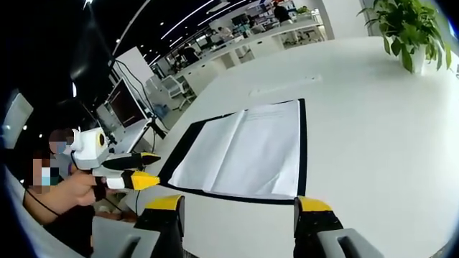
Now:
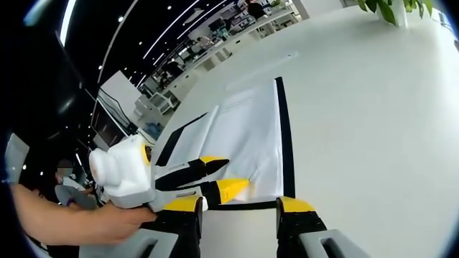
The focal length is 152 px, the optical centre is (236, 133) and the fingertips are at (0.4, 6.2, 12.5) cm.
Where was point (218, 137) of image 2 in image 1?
[244, 141]
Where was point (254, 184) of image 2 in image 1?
[274, 185]
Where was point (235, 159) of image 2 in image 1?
[259, 163]
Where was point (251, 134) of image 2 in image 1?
[275, 146]
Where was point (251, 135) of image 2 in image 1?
[275, 146]
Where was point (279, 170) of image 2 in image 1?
[296, 177]
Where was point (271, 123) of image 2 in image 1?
[293, 140]
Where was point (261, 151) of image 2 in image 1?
[283, 161]
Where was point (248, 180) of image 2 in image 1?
[270, 180]
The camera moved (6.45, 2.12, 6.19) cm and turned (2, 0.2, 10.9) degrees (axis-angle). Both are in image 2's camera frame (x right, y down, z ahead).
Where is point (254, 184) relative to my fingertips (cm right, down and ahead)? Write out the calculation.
In image 1: (274, 185)
Lens distortion: too large to triangulate
Estimated depth ≈ 19.4 cm
Right of the camera ≈ 2.4 cm
Down from the camera ≈ 6.9 cm
Offset = (right, down, depth) − fingertips = (2.4, 6.9, 19.4) − (0.4, 6.2, 12.5) = (2.0, 0.7, 6.9) cm
If I closed now, would that point be between the fingertips? no
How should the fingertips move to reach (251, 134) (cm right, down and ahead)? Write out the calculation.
In image 1: (275, 146)
Lens distortion: small
Without the rotation = (275, 146) rotated by (-2, -0.2, -10.9) degrees = (277, 144)
Disparity in x = 277 − 251 = 26 px
Pixels from centre = 277 − 236 = 41 px
Depth = (focal length × move right − pixels from centre × move ahead) ÷ disparity = (152 × 6.45 − 41 × 6.19) ÷ 26 = (980.4 − 253.79) ÷ 26 = 726.61 ÷ 26 = 27.9 cm
Right of the camera ≈ 2.9 cm
Down from the camera ≈ 0.3 cm
Offset = (right, down, depth) − fingertips = (2.9, 0.3, 27.9) − (0.4, 6.2, 12.5) = (2.5, -5.9, 15.4) cm
If I closed now, would that point be between the fingertips? no
